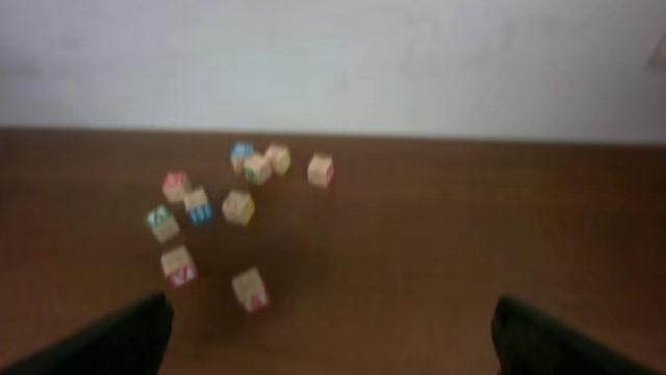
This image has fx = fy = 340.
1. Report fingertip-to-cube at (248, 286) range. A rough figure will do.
about 30 cm
